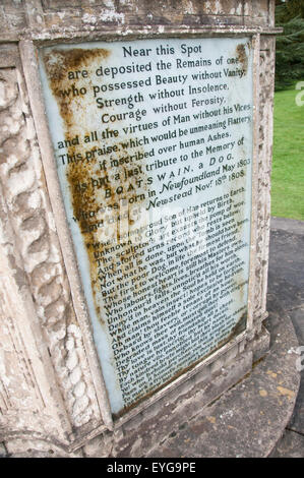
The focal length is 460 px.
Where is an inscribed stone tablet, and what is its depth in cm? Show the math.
Pixel: (156, 196)
Edges: (146, 41), (162, 385)
Size in the image = √((162 - 146)² + (385 - 41)²) = 344 px
Actual size ≈ 106.0 cm
Depth = focal length · actual size / size in the image = 460 · 106.0 / 344 = 141.7 cm
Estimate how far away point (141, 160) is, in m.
1.325
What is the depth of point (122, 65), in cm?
121.5
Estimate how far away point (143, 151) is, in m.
1.318
